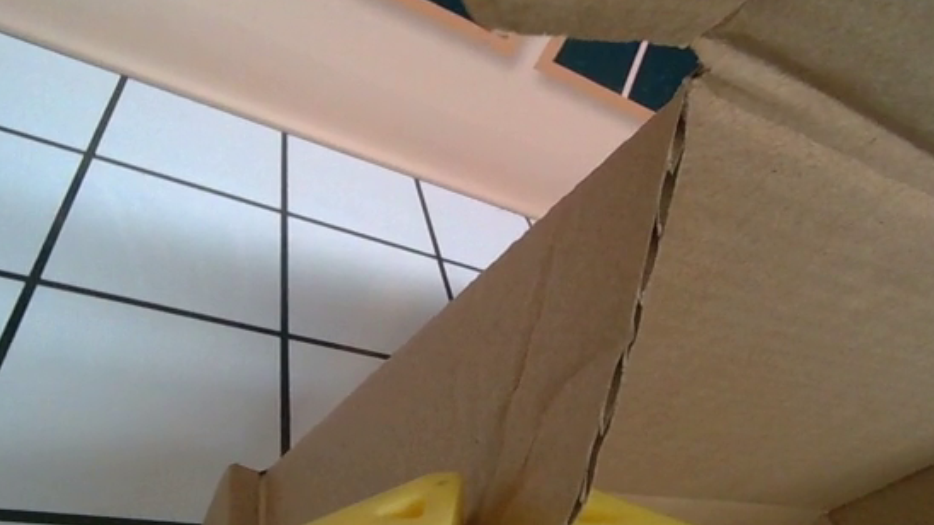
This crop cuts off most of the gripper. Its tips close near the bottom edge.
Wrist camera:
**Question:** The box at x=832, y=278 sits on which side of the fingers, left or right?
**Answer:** right

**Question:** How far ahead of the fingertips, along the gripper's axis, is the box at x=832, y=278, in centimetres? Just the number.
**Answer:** 5.6

